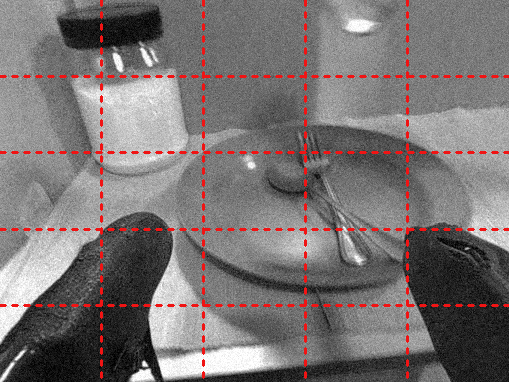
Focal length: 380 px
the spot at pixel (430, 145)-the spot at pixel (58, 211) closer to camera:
The spot at pixel (58, 211)
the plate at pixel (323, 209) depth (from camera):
30 centimeters
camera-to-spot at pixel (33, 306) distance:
6 centimeters
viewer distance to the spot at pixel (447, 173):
31 centimeters
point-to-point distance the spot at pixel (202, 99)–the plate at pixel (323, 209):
23 centimeters
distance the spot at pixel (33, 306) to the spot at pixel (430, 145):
43 centimeters
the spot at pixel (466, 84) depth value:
47 centimeters
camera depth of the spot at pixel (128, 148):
37 centimeters
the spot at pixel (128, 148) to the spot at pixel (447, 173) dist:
29 centimeters
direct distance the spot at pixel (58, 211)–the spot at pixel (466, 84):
49 centimeters
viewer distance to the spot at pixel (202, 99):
45 centimeters
